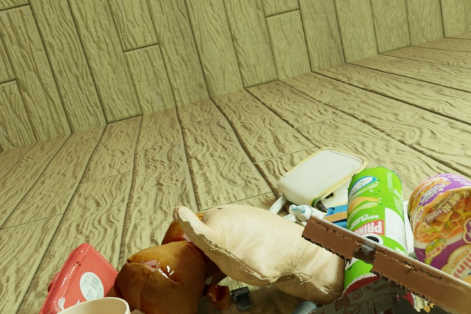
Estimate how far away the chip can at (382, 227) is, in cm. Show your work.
Opposite edges: (377, 167), (372, 280)
Physical span parallel to the image plane ~ 12.8 cm
Span in pixels = sqrt((377 - 372)**2 + (280 - 167)**2) = 113 px
Focal length ~ 630 px
Distance from the camera = focal length * physical span / span in pixels = 630 * 12.8 / 113 = 71.4 cm
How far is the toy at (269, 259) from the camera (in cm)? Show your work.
Opposite edges: (172, 218), (344, 265)
Physical span parallel to the image plane ~ 19.5 cm
Span in pixels = sqrt((344 - 172)**2 + (265 - 218)**2) = 178 px
Distance from the camera = focal length * physical span / span in pixels = 630 * 19.5 / 178 = 69.0 cm
